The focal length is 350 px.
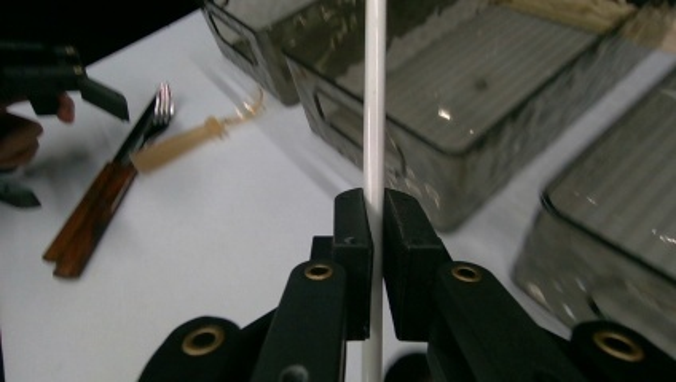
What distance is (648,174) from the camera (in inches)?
8.33

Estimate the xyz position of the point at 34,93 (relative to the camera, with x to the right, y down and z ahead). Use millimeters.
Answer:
(-229, -74, 260)

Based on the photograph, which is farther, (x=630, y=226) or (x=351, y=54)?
(x=351, y=54)

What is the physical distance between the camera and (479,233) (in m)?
0.21

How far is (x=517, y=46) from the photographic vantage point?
0.998ft

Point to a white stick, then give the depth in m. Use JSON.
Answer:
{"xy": [373, 96], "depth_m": 0.088}

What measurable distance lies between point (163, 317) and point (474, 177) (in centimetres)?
20.5

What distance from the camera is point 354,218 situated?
0.08m

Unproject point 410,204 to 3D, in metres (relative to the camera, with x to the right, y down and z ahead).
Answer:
(0.018, 0.003, 0.088)

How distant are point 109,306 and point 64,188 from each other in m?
0.15

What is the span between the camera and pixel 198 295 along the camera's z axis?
22.4 cm

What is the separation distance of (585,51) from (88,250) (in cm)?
34.6

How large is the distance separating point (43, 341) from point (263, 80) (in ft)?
0.83

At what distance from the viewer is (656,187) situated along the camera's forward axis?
20.6 centimetres

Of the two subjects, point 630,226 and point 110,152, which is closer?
point 630,226

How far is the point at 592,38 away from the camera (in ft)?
0.96

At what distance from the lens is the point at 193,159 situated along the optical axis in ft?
0.99

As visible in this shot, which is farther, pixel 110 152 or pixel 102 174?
pixel 110 152
